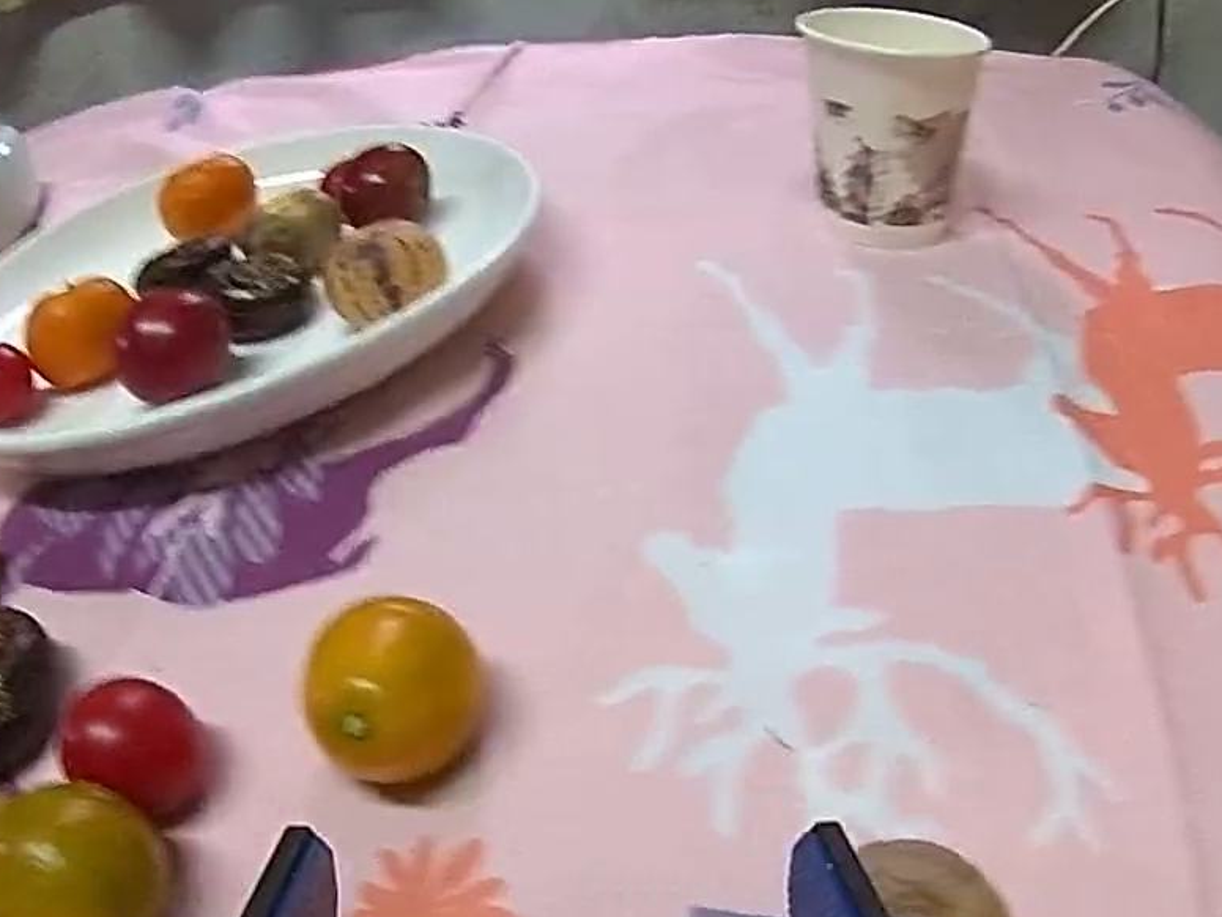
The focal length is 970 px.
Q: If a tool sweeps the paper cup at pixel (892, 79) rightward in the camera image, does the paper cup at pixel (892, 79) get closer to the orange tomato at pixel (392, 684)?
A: no
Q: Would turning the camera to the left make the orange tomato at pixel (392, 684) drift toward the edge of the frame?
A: no
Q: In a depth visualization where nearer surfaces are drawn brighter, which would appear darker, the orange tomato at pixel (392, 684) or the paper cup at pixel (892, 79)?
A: the paper cup
